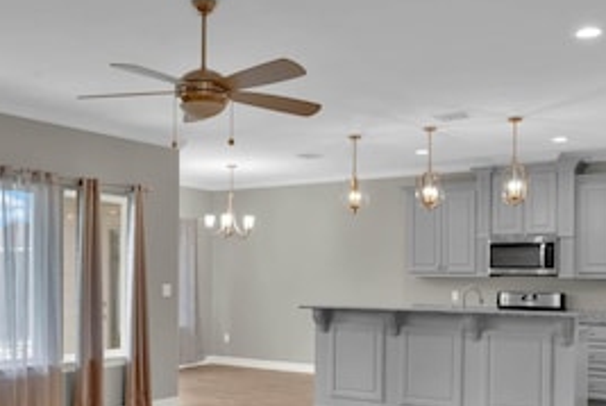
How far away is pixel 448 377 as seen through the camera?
708 cm

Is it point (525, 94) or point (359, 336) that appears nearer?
point (525, 94)

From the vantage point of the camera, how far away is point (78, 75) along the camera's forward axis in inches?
213

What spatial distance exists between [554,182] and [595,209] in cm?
52

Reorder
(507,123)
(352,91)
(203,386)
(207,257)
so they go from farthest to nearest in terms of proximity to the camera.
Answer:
(207,257) → (203,386) → (507,123) → (352,91)

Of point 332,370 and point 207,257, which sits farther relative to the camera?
point 207,257

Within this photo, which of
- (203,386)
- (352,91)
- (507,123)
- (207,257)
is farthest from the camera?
(207,257)

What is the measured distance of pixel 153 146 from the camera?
7.58 meters

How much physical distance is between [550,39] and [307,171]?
18.7ft

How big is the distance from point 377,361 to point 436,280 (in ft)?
9.16

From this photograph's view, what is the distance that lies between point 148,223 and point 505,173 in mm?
4090

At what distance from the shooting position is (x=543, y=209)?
8954mm

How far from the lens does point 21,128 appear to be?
6302mm

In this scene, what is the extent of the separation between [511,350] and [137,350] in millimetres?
3304

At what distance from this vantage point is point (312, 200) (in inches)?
441

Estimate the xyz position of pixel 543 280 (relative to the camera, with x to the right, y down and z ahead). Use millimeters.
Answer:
(2722, 905, 9242)

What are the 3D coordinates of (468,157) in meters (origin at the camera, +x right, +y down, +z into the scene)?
(1.84, -0.49, 9.19)

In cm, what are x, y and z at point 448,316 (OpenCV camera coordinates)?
(128, 102, 708)

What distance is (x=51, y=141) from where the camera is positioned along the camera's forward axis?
21.5 feet

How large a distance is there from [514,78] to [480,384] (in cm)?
272

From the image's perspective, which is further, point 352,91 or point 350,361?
point 350,361

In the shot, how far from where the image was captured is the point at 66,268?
6630 mm

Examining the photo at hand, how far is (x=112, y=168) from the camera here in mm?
7094
